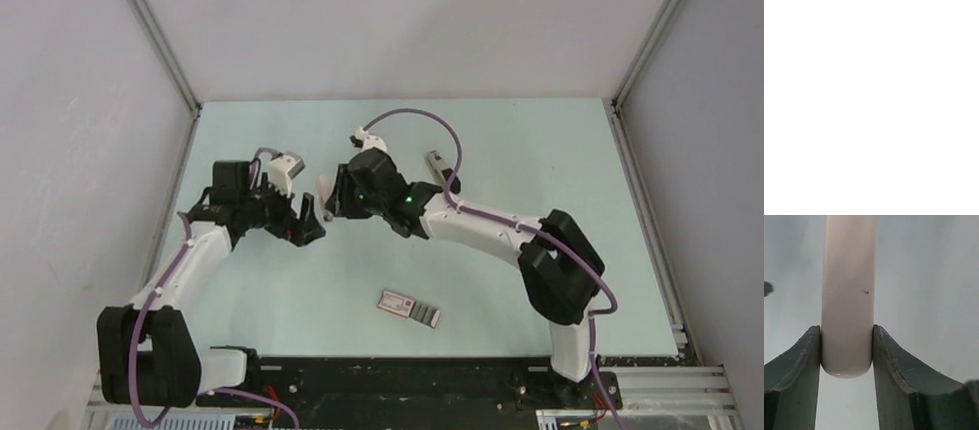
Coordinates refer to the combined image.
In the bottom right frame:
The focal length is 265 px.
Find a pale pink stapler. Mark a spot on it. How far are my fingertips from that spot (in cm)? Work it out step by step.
Where the fingertips would meet: pixel (847, 332), depth: about 14.9 cm
Pale pink stapler: pixel (848, 294), depth: about 13.9 cm
Ahead = object depth - fingertip depth = 13.9 - 14.9 = -1.0 cm
Right of the fingertips: about 0.0 cm
Down from the fingertips: about -2.1 cm
Distance = sqrt(ahead^2 + right^2 + down^2) = sqrt((-1.0)^2 + 0.0^2 + (-2.1)^2) = 2.3 cm
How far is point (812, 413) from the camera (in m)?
0.113
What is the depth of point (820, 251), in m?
0.330
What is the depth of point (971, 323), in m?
0.243
